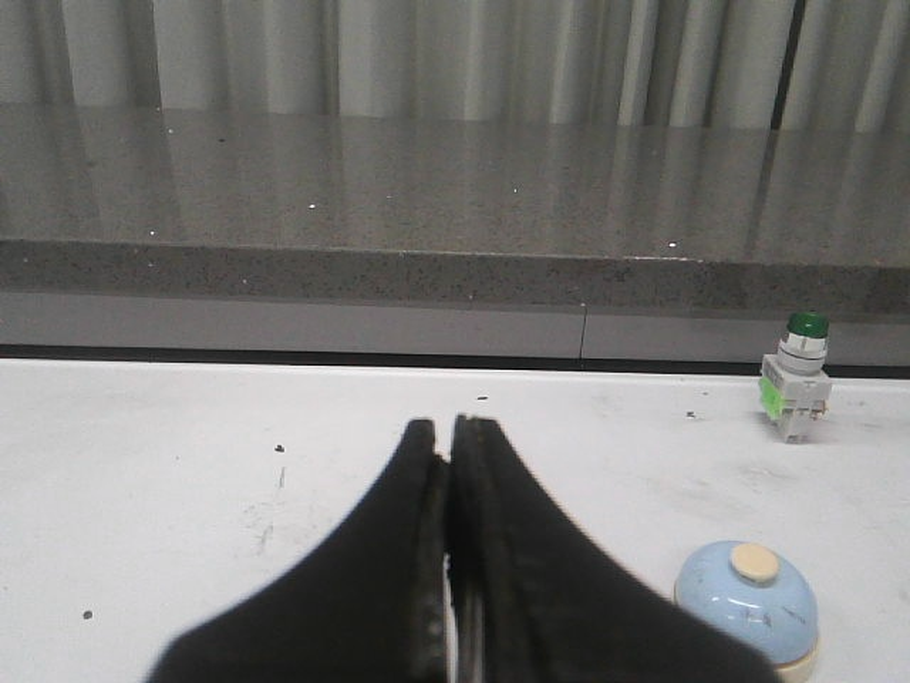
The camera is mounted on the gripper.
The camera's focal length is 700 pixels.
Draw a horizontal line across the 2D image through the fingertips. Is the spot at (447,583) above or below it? below
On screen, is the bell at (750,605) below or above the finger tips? below
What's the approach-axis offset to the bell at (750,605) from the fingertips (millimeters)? 130
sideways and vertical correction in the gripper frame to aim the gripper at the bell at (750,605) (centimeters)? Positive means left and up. -12.2, -14.1
